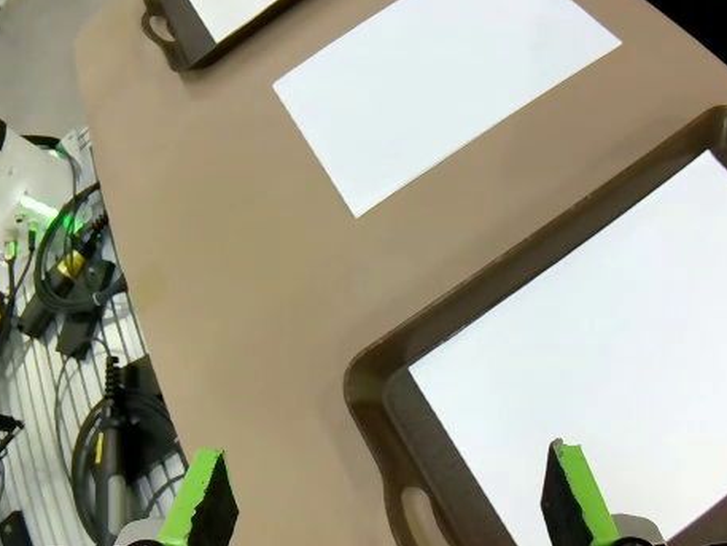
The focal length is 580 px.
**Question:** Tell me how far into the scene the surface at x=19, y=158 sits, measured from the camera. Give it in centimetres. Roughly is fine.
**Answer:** 79

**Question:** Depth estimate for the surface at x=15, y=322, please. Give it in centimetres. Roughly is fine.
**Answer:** 84

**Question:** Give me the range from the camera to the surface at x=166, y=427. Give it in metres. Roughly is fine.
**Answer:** 0.66

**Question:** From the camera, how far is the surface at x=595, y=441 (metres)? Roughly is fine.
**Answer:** 0.36

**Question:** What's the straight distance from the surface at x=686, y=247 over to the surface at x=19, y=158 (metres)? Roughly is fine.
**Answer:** 0.90

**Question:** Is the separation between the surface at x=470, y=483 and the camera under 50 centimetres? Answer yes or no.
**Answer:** Yes

